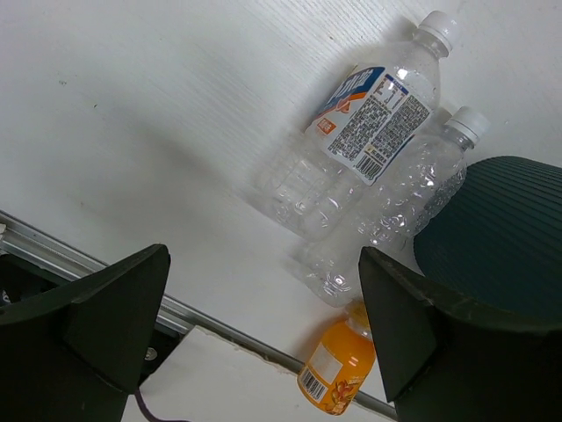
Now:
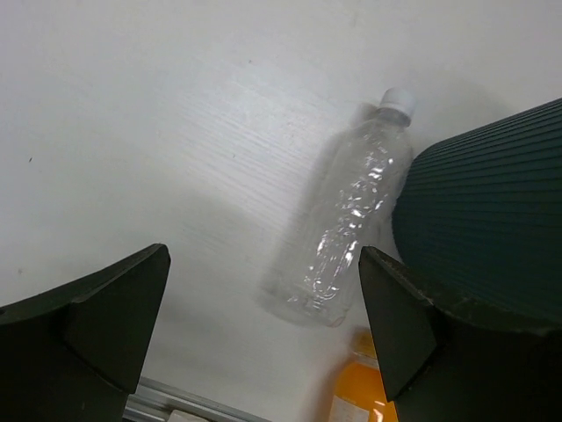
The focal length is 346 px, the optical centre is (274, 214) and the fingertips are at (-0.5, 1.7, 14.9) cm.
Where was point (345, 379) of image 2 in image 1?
[332, 334]
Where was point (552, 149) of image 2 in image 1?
out of view
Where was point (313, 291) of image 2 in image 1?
[327, 276]
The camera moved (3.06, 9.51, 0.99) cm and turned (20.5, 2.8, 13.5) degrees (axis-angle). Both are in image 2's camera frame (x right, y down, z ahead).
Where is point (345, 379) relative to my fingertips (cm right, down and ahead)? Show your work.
Same point in image 1: (332, 334)
Lens distortion: small
Without the rotation = (332, 334) rotated by (-20.5, -2.8, -13.5) degrees = (373, 476)
Disparity in y = 476 - 379 = 97 px
Pixels from centre = 476 - 214 = 262 px
Depth = (focal length * move down - pixels from centre * move ahead) / disparity = (346 * 9.51 - 262 * 0.99) / 97 = (3290.46 - 259.38) / 97 = 3031.08 / 97 = 31.2 cm
Right of the camera ~ 6.5 cm
Down from the camera ~ 15.0 cm
From the fingertips = (right, down, depth) - fingertips = (6.5, 15.0, 31.2) - (-0.5, 1.7, 14.9) = (7.0, 13.3, 16.3) cm
Would closing now pinch that exact spot? no
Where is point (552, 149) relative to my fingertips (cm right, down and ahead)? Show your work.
Same point in image 1: out of view, so can't triangulate
Estimated depth ~ 17.4 cm
Right of the camera ~ 14.2 cm
Down from the camera ~ -3.3 cm
From the fingertips = (right, down, depth) - fingertips = (14.2, -3.3, 17.4) - (-0.5, 1.7, 14.9) = (14.7, -5.0, 2.5) cm
Would closing now pinch that exact spot? no
